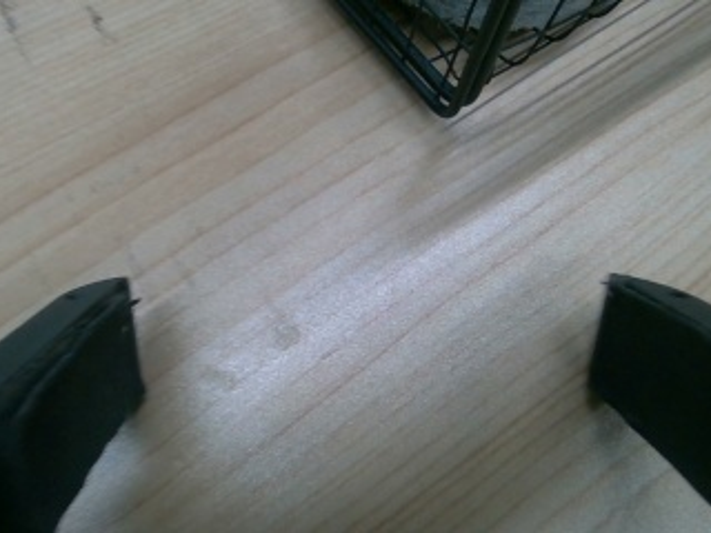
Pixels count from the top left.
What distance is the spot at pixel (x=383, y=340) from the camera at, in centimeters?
10.3
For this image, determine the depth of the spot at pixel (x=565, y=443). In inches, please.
3.9
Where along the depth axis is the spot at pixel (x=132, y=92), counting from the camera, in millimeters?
120
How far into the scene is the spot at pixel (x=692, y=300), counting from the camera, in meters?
0.077
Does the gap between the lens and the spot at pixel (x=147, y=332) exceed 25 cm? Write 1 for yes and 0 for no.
0
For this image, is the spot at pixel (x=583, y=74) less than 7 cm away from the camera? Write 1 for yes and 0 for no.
0
